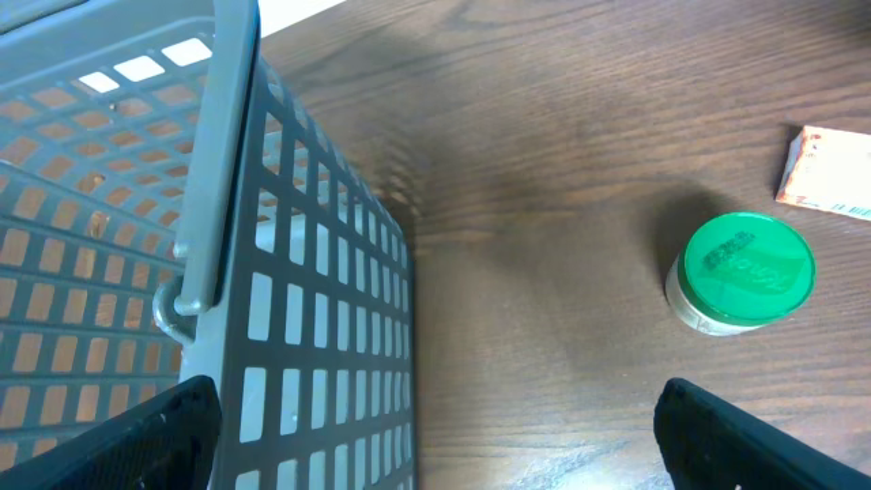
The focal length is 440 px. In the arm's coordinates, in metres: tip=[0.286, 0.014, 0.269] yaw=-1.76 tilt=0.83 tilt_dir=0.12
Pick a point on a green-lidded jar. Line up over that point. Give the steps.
Green-lidded jar: pixel (742, 274)
Going straight down, the gripper lands at: (548, 395)
Offset right in the image ≈ 0.121 m
Offset up in the image ≈ 0.066 m
Image right, in the arm's axes = (cos(yaw), sin(yaw)) = (cos(-1.76), sin(-1.76)) = (-0.188, -0.982)
Image up, in the arm's axes = (-sin(yaw), cos(yaw)) = (0.982, -0.188)
Move = offset right × image right + offset up × image up = 0.121 × (-0.188, -0.982) + 0.066 × (0.982, -0.188) = (0.042, -0.131) m
Target = tip + move = (0.286, 0.014) + (0.042, -0.131) = (0.328, -0.117) m
Length of the move = √(0.042² + (-0.131)²) = 0.138 m
Already lined up (within 0.02 m)? 0.138 ≥ 0.02, so no
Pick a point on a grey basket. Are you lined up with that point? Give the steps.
Grey basket: pixel (252, 199)
Going straight down, the gripper lands at: (548, 395)
Offset right in the image ≈ -0.079 m
Offset up in the image ≈ 0.069 m
Image right, in the arm's axes = (cos(yaw), sin(yaw)) = (cos(-1.76), sin(-1.76)) = (-0.188, -0.982)
Image up, in the arm's axes = (-sin(yaw), cos(yaw)) = (0.982, -0.188)
Move = offset right × image right + offset up × image up = -0.079 × (-0.188, -0.982) + 0.069 × (0.982, -0.188) = (0.083, 0.065) m
Target = tip + move = (0.286, 0.014) + (0.083, 0.065) = (0.369, 0.079) m
Length of the move = √(0.083² + 0.065²) = 0.105 m
Lined up (within 0.02 m)? 0.105 ≥ 0.02, so no
